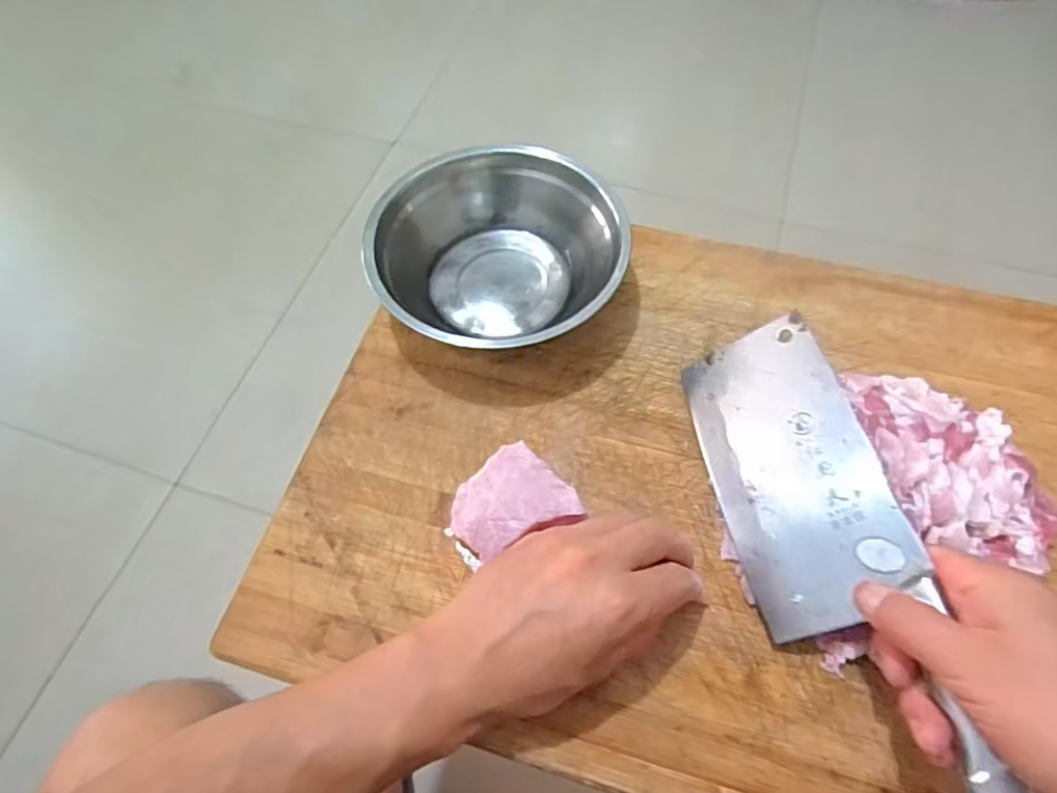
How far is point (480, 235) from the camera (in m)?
0.40
